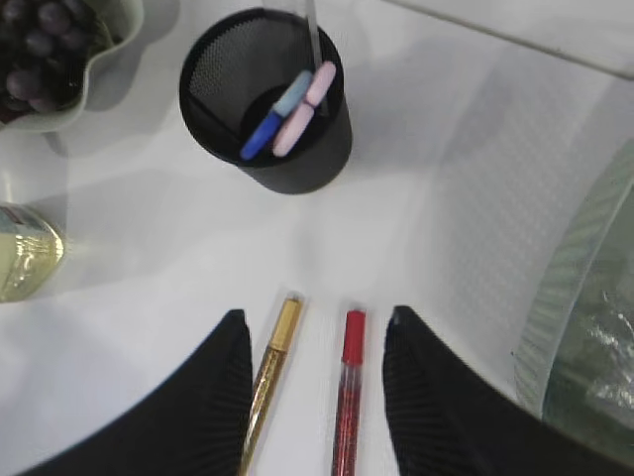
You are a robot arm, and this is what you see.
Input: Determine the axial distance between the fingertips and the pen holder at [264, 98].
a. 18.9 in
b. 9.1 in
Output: b
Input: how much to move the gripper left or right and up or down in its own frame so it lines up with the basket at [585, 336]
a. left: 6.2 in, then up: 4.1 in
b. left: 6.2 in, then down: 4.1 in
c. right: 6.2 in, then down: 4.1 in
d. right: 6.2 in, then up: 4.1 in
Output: c
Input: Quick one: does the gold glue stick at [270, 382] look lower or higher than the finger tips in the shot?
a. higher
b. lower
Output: b
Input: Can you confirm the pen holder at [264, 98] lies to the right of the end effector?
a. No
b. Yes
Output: a
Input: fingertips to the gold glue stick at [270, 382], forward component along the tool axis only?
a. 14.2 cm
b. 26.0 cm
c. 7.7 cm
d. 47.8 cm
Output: a
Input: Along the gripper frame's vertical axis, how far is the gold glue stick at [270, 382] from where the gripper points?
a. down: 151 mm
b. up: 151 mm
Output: a
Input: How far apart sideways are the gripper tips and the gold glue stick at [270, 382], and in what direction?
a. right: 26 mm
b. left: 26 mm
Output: b
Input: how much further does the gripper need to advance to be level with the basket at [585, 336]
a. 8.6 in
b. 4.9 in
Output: b
